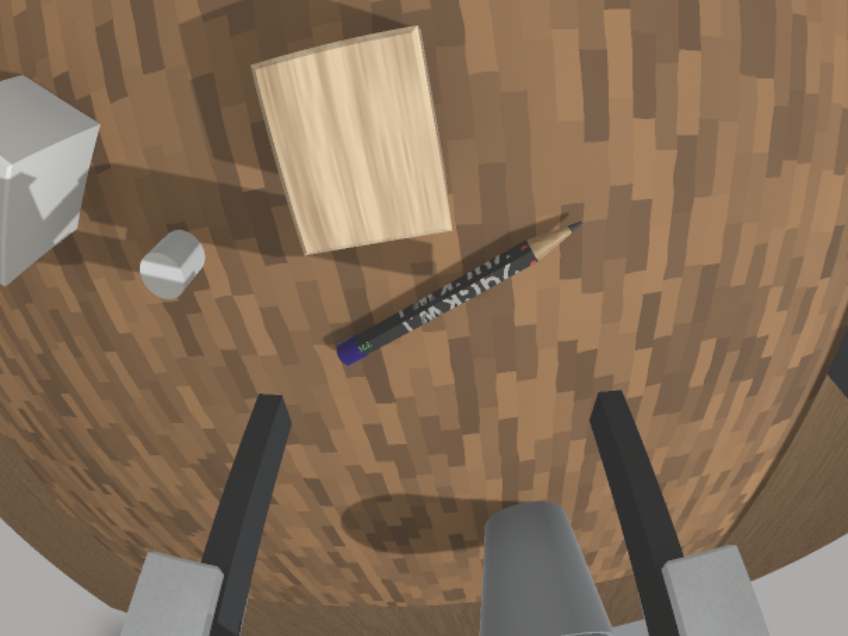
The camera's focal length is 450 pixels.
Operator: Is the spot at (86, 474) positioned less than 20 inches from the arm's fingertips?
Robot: yes
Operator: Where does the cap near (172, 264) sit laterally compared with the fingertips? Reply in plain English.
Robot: For the fingers to line up with the cap near (172, 264), the hand should shift 3.5 inches to the left.
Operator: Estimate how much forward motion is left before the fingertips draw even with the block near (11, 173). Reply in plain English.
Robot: In the gripper's forward direction, the gap from the tips to the block near (11, 173) measures 0.4 inches.
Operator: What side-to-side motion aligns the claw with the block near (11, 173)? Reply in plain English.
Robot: The lateral shift required before the jaws line up with the block near (11, 173) is 4.7 inches to the left.
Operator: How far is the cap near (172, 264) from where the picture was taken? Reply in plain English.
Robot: Judging by eye, the cap near (172, 264) is 5.2 inches from the camera.
